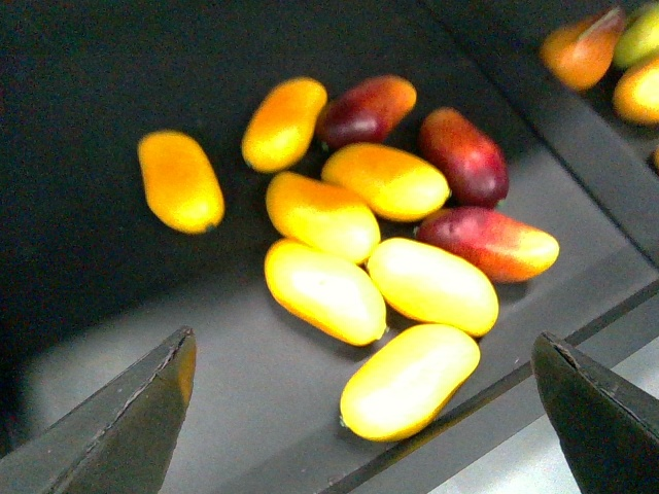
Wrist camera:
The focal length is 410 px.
Q: If the photo were rotated 90 degrees clockwise, which would be further left: the small yellow fruit at (406, 383) or the oblong orange-yellow fruit at (181, 185)?
A: the small yellow fruit
Q: To drag the oblong orange-yellow fruit at (181, 185) away from the small yellow fruit at (406, 383), should I pull it leftward in the picture?
A: yes
Q: If columns are counted from the image's right edge, is the small yellow fruit at (406, 383)'s column number minus the oblong orange-yellow fruit at (181, 185)'s negative or positive?
A: negative
